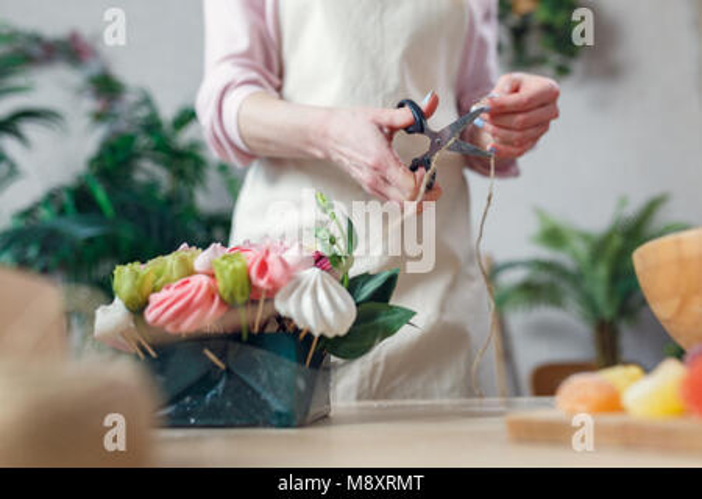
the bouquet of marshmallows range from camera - 1.12 meters
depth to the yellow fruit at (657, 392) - 0.85 meters
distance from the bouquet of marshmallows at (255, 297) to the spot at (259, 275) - 0.03 meters
